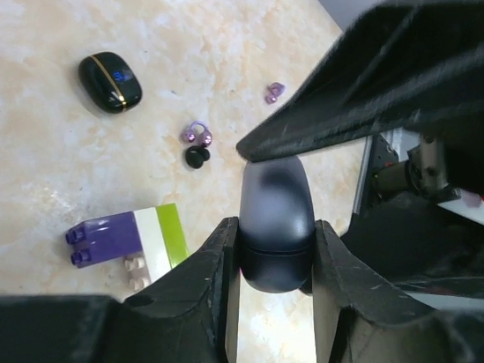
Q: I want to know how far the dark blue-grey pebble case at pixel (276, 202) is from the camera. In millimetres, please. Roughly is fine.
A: 126 mm
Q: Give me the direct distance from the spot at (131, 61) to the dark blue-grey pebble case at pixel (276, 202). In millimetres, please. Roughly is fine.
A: 307 mm
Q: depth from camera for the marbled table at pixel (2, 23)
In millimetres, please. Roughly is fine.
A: 314 mm
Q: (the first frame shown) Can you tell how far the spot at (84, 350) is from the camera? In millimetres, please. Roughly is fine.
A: 34 mm
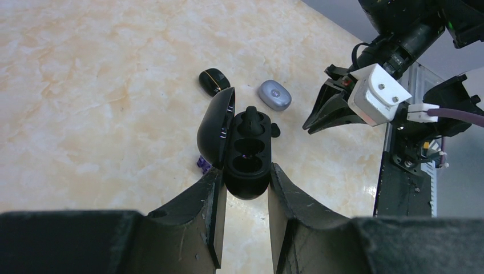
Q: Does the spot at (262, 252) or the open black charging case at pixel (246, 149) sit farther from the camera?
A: the spot at (262, 252)
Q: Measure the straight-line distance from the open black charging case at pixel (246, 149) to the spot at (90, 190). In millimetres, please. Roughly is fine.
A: 263 mm
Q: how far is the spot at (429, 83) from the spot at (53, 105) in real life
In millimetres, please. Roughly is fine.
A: 862 mm
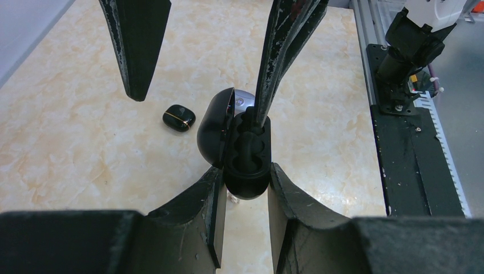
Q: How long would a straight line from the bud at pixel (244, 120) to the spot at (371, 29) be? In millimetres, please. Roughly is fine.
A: 619 mm
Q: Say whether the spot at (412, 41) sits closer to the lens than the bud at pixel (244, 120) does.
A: no
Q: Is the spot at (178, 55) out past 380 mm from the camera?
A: yes
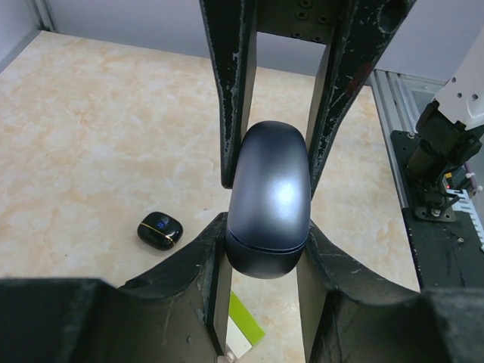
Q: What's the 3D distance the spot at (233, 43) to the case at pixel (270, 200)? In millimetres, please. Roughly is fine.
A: 54 mm
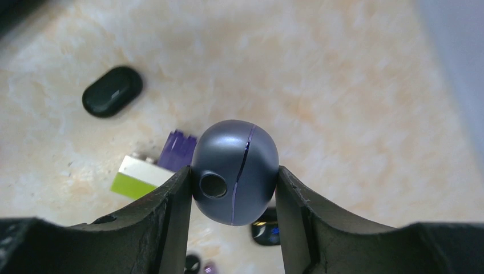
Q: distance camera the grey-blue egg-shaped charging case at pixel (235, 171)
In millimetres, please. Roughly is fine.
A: 121 mm
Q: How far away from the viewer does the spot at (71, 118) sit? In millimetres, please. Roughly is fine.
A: 267 mm
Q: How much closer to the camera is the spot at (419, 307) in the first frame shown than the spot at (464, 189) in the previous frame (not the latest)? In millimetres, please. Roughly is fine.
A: 478 mm
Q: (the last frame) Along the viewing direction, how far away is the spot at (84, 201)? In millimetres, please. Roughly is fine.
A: 264 mm
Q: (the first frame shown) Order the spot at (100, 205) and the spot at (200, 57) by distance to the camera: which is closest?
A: the spot at (100, 205)
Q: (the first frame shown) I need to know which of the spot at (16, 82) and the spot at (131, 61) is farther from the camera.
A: the spot at (131, 61)
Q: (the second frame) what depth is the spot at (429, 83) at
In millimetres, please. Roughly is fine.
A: 688 mm
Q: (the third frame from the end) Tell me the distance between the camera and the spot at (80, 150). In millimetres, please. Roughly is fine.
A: 405 mm
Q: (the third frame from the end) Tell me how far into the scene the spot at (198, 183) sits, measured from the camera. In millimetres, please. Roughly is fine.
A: 106 mm
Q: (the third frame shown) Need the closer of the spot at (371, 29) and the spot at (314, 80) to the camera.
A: the spot at (314, 80)
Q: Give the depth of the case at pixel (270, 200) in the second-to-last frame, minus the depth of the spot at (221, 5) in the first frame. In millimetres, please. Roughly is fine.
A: -375 mm
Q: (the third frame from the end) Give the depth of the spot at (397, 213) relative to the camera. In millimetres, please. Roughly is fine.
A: 378 mm
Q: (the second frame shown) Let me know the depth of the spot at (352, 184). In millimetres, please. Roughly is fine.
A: 441 mm
